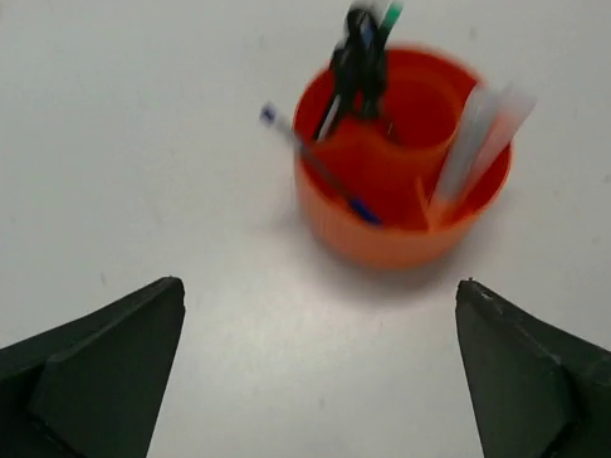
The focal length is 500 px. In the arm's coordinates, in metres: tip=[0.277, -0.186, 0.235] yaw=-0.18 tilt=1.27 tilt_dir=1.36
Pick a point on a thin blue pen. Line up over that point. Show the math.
Thin blue pen: at (313, 161)
Where the gripper would land: (300, 375)
Offset right in the picture ≈ 0.002 m
Offset up in the picture ≈ 0.128 m
Picture right, in the arm's axes = (cos(yaw), sin(yaw)) = (cos(-0.18), sin(-0.18)) = (0.984, -0.179)
Picture up, in the arm's axes = (-sin(yaw), cos(yaw)) = (0.179, 0.984)
Move = offset right × picture right + offset up × picture up = 0.002 × (0.984, -0.179) + 0.128 × (0.179, 0.984) = (0.025, 0.126) m
Target = tip + move = (0.277, -0.186) + (0.025, 0.126) = (0.302, -0.060) m
Length of the move = √(0.025² + 0.126²) = 0.128 m
Lined up before moving (within 0.02 m)? 0.128 ≥ 0.02, so no
